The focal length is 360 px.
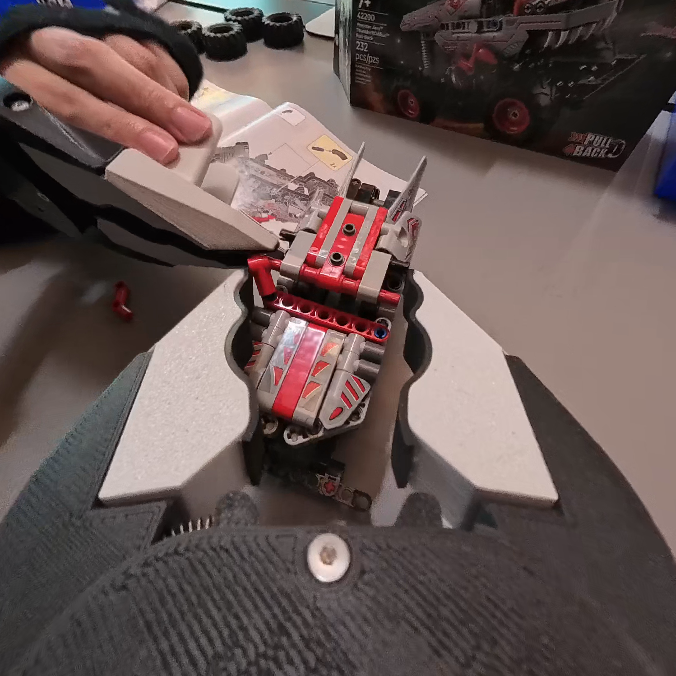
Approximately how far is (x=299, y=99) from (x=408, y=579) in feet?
1.47

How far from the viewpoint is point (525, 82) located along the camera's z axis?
28.5 centimetres

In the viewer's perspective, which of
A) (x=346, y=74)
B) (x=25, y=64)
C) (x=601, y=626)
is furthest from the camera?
(x=346, y=74)

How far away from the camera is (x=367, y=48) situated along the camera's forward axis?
318 mm

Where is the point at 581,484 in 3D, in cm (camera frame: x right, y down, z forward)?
(4.2, 2.5, 6.7)

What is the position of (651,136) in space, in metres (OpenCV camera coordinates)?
(0.296, -0.193, 0.335)

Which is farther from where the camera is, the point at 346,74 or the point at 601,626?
the point at 346,74

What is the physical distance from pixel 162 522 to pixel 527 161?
0.38m

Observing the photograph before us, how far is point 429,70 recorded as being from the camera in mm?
310

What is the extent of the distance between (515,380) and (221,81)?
483mm

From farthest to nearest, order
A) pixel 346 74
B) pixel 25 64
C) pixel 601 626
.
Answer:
pixel 346 74 → pixel 25 64 → pixel 601 626

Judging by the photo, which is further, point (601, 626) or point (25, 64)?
point (25, 64)

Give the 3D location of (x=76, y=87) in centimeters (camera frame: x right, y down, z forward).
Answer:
(-10.5, -10.0, 13.3)

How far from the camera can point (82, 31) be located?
13.9 cm

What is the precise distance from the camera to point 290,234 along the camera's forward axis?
15.1 cm

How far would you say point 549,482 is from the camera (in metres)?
0.07

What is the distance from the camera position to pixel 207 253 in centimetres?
15.5

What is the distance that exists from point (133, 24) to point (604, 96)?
1.067 feet

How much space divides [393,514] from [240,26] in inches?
22.12

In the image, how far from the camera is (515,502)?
65 millimetres

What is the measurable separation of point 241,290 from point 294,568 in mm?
83

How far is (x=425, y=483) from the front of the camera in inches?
2.96
